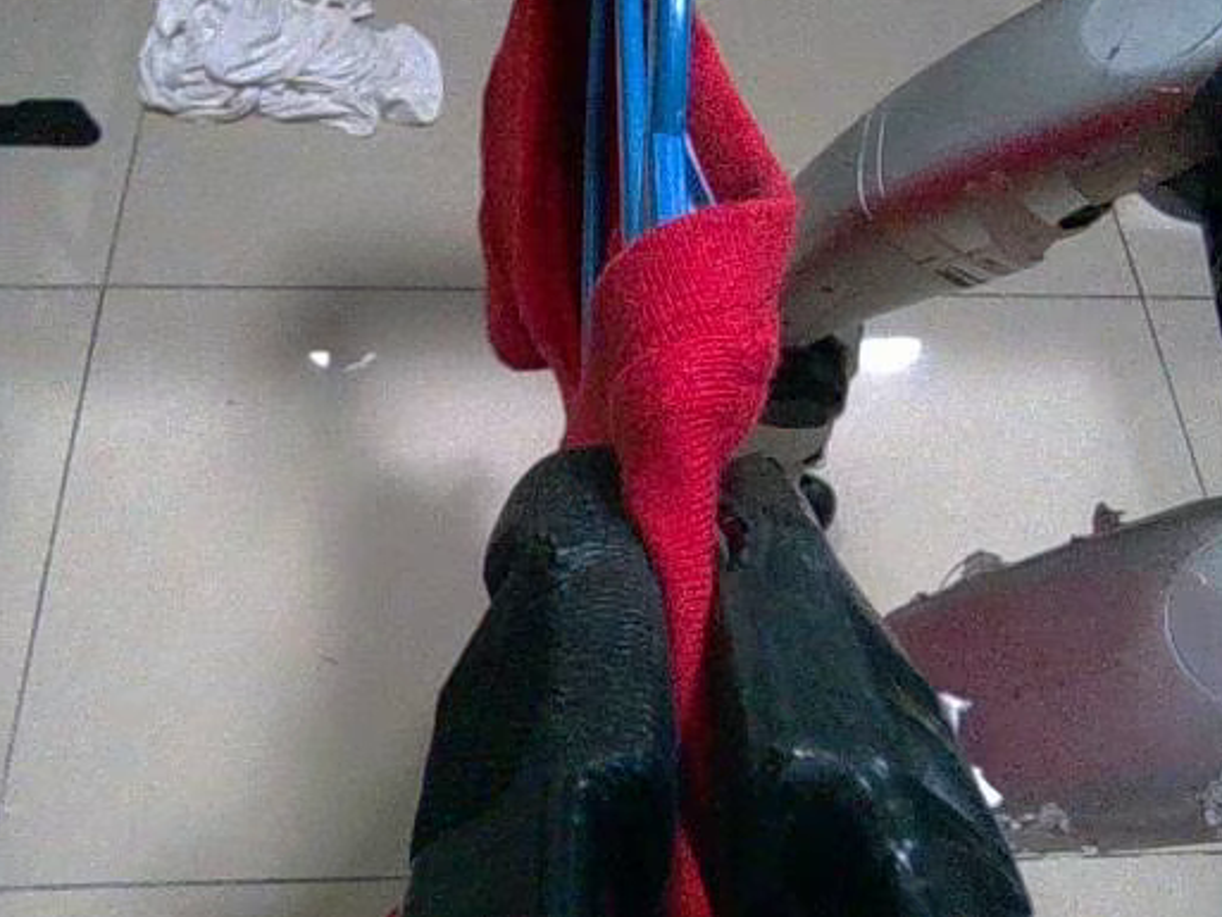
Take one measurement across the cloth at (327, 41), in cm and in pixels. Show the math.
True size ~ 33.1 cm
Opposite edges: (154, 25), (434, 52)
Size in the image = sqrt((434 - 154)**2 + (52 - 25)**2) = 281 px
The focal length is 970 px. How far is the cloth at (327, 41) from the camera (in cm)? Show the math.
Depth = focal length * true size / size in the image = 970 * 33.1 / 281 = 114.3 cm
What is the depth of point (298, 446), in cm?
95.5
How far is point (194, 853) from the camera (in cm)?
80.4
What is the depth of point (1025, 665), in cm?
30.9
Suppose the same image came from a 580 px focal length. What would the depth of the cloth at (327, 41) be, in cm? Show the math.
Depth = focal length * true size / size in the image = 580 * 33.1 / 281 = 68.3 cm
